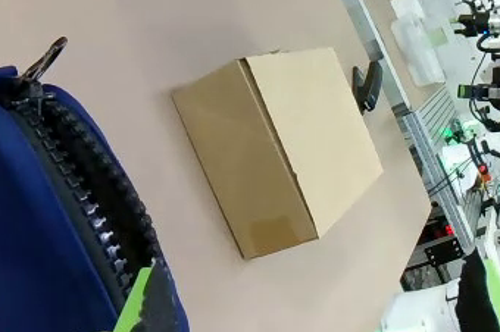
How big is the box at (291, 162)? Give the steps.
True size: about 17.8 cm
Opposite edges: (246, 57), (322, 234)
Size in the image = sqrt((322 - 246)^2 + (234 - 57)^2) = 193 px
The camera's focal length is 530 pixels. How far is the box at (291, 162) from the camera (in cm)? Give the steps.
Distance from the camera = focal length * true size / size in the image = 530 * 17.8 / 193 = 48.9 cm
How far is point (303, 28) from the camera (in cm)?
88.3
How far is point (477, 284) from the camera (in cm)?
12.3
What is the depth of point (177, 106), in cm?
52.5
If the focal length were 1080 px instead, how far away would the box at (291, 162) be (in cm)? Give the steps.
Distance from the camera = focal length * true size / size in the image = 1080 * 17.8 / 193 = 99.6 cm
